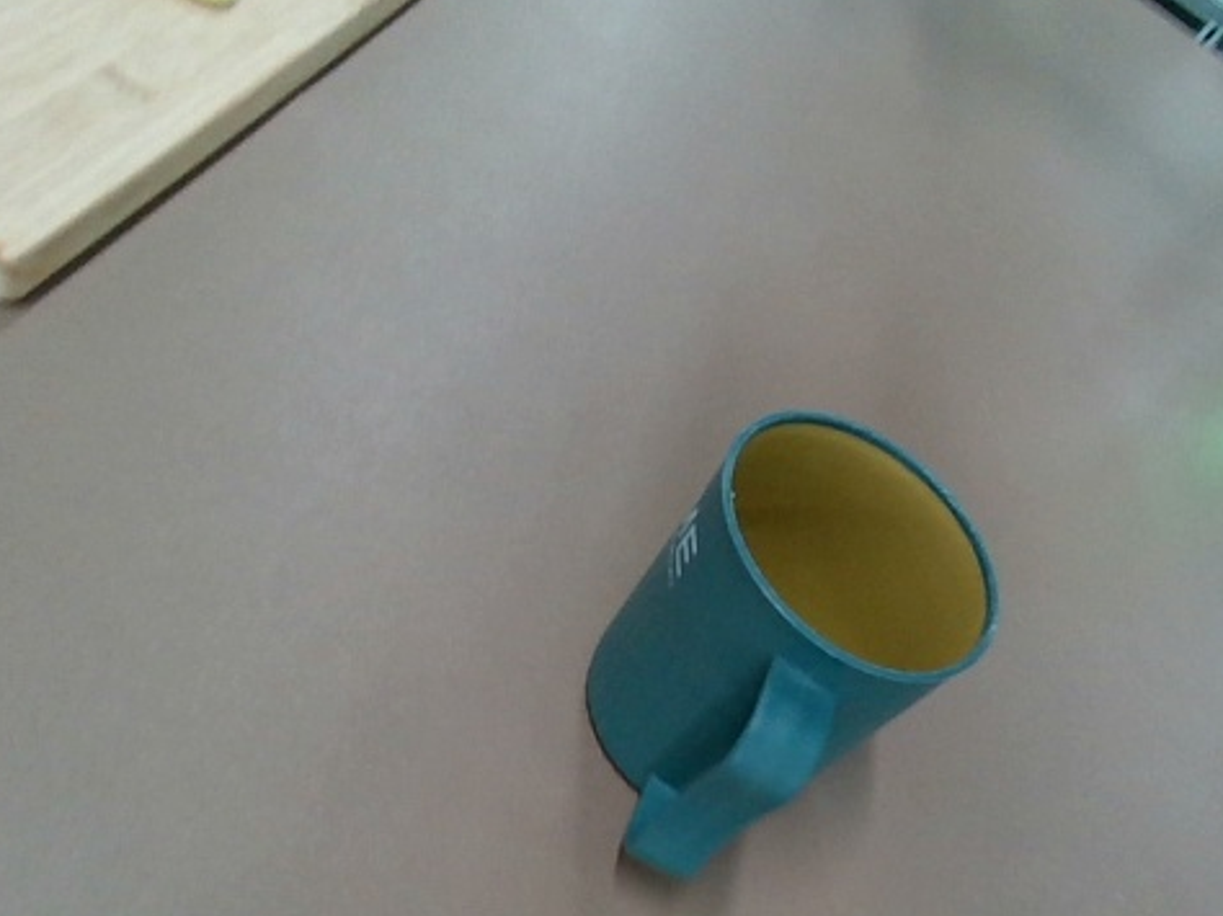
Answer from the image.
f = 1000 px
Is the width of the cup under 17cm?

Yep

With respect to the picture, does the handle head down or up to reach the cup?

Up

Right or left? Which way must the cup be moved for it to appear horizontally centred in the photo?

Left

